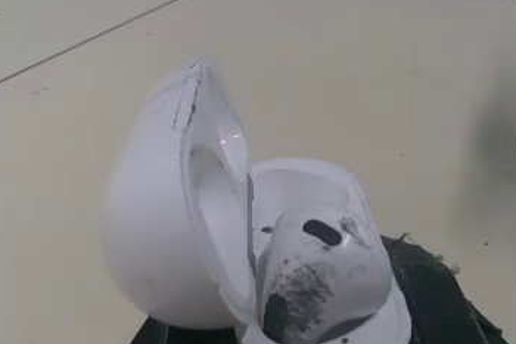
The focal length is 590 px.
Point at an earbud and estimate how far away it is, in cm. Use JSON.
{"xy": [326, 273], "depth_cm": 6.4}
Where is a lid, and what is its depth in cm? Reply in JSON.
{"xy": [155, 256], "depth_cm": 5.9}
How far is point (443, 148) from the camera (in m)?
0.293
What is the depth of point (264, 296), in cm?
6.6
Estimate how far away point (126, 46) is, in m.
0.349
